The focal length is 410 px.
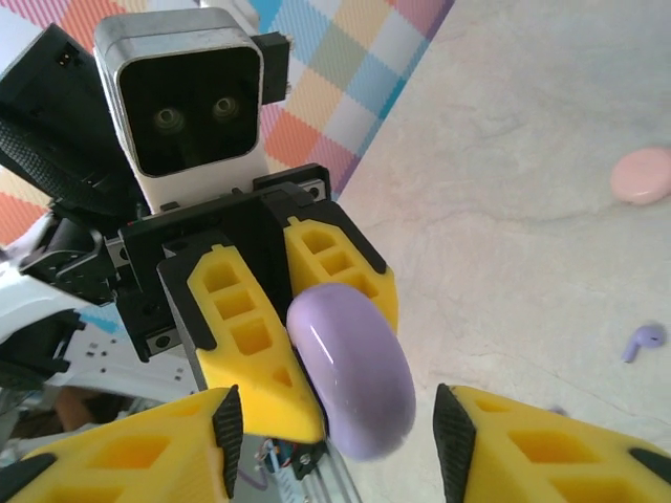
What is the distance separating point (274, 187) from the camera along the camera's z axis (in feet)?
0.54

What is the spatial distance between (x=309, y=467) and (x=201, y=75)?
1.838 ft

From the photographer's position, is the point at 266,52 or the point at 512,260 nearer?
the point at 266,52

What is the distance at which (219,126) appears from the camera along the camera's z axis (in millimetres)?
132

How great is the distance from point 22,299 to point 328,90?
0.63 m

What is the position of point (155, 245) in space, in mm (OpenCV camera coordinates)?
(-62, -3, 145)

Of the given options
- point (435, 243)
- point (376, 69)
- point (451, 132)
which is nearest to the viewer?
point (435, 243)

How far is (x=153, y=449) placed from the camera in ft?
0.23

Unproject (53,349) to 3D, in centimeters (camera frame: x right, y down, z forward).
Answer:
(-31.9, 11.1, 47.0)

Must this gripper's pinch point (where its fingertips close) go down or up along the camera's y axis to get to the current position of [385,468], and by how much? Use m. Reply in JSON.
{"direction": "down", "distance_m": 0.208}

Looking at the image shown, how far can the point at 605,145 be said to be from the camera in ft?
1.29

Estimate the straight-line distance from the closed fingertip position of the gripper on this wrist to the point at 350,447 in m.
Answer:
0.02

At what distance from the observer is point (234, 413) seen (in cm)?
8.7

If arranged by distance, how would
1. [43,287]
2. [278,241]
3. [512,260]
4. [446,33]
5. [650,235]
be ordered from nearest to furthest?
[278,241], [43,287], [650,235], [512,260], [446,33]

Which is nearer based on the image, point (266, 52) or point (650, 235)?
point (266, 52)

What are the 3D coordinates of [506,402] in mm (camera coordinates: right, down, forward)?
(34, 29, 78)

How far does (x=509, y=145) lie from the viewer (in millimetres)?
494

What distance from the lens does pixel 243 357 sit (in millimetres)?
113

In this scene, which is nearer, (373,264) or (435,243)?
(373,264)

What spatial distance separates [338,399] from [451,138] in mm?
556

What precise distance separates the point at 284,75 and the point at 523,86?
0.47 metres

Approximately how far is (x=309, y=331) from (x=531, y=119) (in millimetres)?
480

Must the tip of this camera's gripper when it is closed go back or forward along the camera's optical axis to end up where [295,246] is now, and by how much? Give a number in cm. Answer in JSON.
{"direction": "forward", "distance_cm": 4.9}

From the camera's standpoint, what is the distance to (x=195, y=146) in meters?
0.13

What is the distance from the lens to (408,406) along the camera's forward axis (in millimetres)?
101

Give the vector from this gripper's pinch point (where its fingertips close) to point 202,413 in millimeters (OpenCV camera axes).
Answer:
(-25, -5, -17)

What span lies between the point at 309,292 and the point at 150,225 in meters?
0.07
